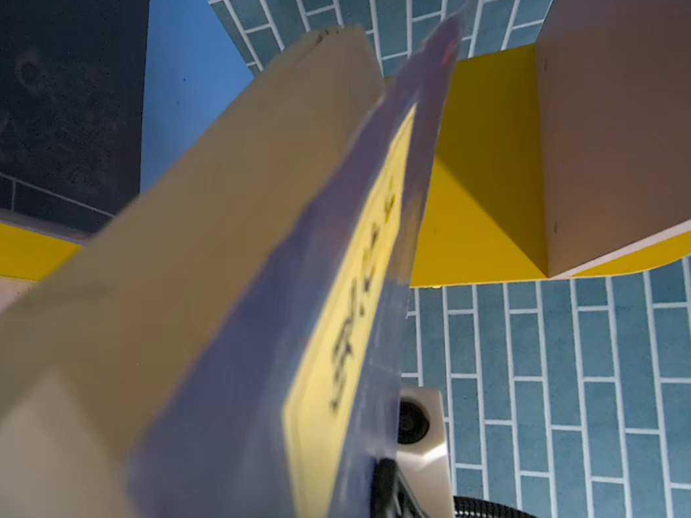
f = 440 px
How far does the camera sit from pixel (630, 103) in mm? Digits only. 302
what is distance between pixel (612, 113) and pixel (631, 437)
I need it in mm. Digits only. 522
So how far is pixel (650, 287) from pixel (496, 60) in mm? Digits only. 414
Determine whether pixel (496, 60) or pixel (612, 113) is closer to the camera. pixel (612, 113)
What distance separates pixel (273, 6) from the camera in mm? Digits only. 577
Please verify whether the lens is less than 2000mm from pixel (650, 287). Yes
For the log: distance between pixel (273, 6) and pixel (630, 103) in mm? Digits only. 424
